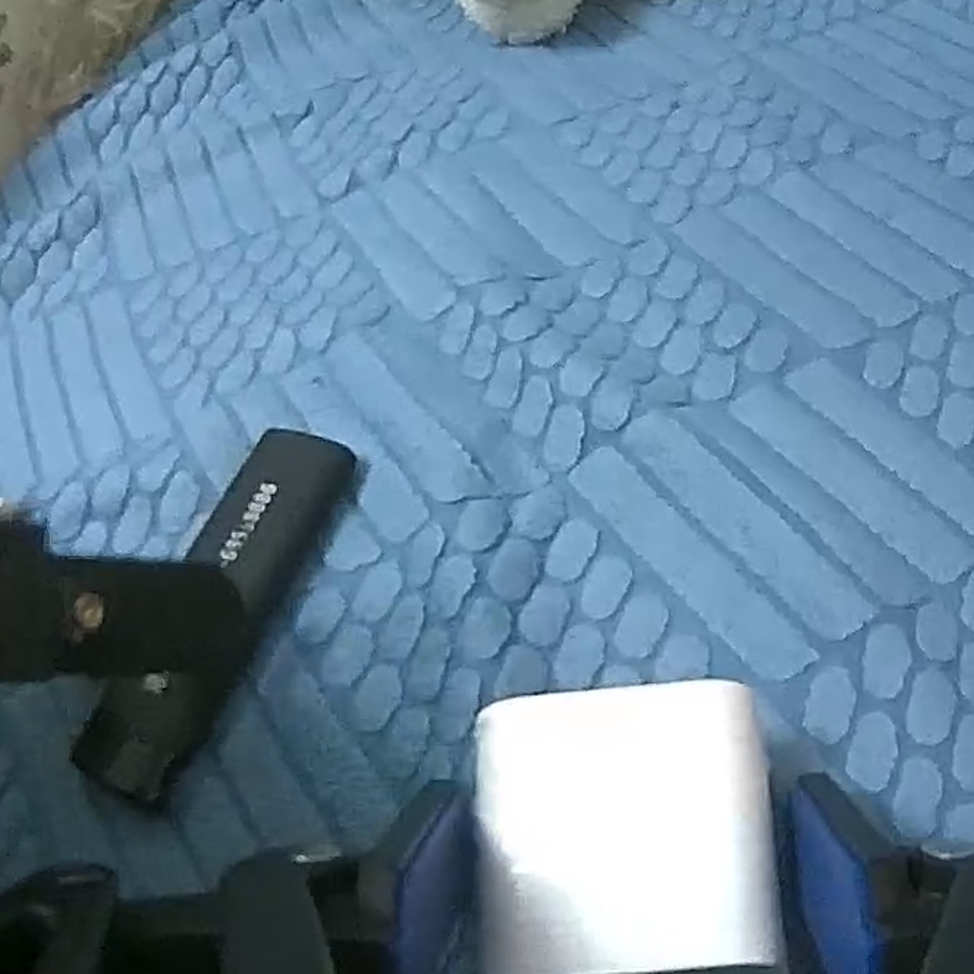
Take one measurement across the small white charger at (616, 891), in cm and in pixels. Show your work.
Real size: about 3.7 cm
Edge pixels: (479, 903), (777, 878)
Size in pixels = sqrt((777 - 479)^2 + (903 - 878)^2) = 299 px
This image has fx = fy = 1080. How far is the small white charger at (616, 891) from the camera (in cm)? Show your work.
Distance from the camera = focal length * real size / size in pixels = 1080 * 3.7 / 299 = 13.4 cm
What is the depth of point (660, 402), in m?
0.222
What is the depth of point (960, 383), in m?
0.218
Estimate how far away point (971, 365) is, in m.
0.220
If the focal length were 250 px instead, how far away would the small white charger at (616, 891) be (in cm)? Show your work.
Distance from the camera = focal length * real size / size in pixels = 250 * 3.7 / 299 = 3.1 cm
